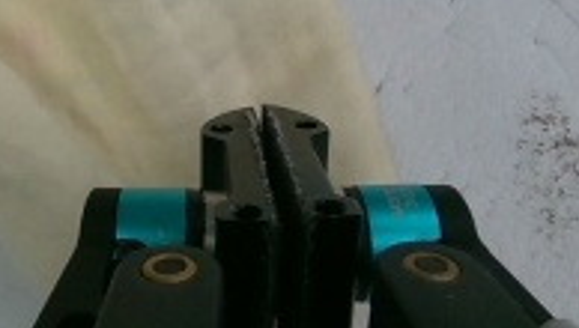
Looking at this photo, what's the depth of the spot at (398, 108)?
133 millimeters
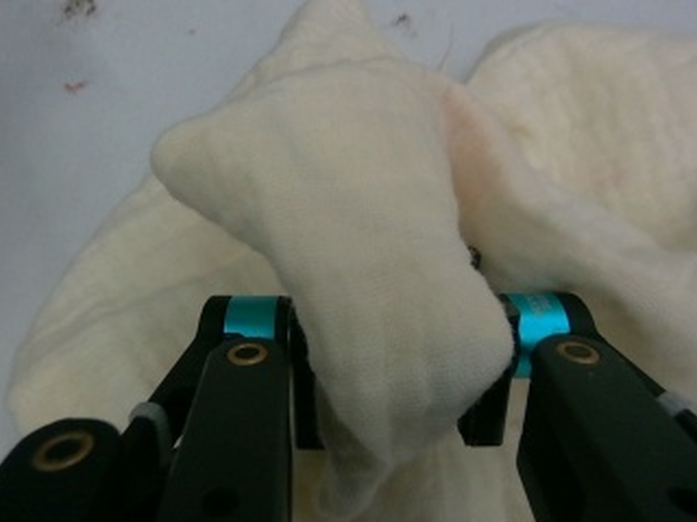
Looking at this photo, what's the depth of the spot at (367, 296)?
71 millimeters
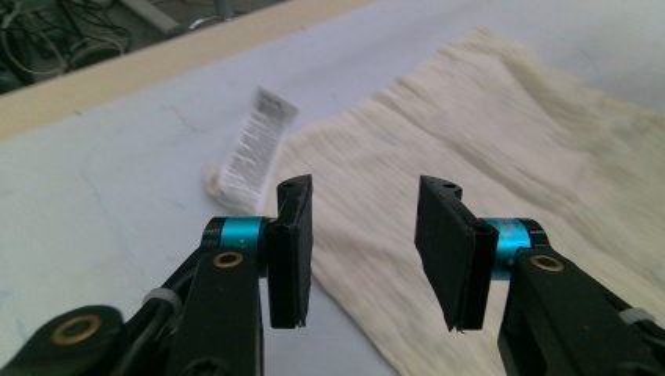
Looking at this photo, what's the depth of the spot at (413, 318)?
178 millimeters
